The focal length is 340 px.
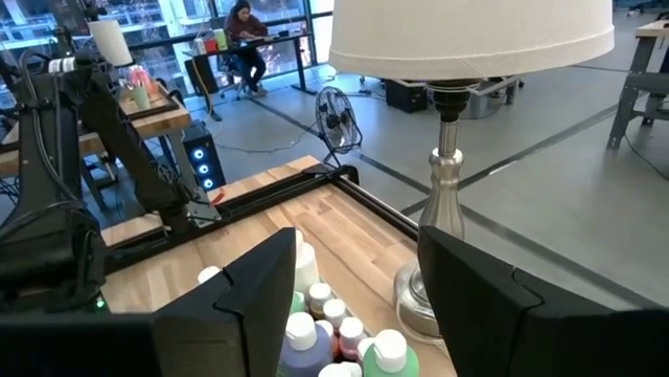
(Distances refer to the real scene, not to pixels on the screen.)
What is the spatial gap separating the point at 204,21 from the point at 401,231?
4.723 meters

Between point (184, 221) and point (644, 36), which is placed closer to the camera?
point (184, 221)

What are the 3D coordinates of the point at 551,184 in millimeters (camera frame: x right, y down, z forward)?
(1464, -4, 2261)

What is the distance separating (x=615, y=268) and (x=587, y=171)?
0.985m

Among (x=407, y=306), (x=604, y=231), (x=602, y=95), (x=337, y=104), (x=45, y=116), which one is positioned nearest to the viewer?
(x=45, y=116)

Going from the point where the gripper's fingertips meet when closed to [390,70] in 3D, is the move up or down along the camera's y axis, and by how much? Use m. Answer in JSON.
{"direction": "up", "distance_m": 0.106}

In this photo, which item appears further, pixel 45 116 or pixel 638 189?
pixel 638 189

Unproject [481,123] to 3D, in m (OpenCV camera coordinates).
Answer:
(1.425, -0.600, 3.256)

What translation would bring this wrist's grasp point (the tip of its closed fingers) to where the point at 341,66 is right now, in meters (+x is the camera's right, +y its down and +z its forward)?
(-0.003, -0.125, 0.195)

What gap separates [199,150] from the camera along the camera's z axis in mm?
2341

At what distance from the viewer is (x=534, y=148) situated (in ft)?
8.946

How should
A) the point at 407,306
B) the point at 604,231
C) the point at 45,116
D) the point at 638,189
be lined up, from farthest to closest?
the point at 638,189
the point at 604,231
the point at 407,306
the point at 45,116

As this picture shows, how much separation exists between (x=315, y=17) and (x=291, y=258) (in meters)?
5.441

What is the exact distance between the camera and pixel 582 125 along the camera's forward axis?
9.760 feet

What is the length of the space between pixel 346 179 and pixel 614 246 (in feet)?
5.574

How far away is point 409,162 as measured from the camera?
107.82 inches

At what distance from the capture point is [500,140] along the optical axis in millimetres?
2908

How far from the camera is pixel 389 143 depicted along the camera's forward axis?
3090mm

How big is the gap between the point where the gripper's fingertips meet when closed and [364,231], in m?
0.583

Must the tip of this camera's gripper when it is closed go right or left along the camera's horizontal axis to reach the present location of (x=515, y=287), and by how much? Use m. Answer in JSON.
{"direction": "right", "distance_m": 0.025}

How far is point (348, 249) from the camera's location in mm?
647

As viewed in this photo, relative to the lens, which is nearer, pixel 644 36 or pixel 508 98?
pixel 644 36

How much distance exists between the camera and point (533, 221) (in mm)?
1972

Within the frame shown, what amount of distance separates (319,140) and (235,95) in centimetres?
210.1

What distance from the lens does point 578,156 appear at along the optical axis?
2.537 m

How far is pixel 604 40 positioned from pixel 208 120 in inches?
167.72

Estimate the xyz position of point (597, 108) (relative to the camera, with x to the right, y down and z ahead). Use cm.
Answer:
(255.0, -74.2, 324.1)
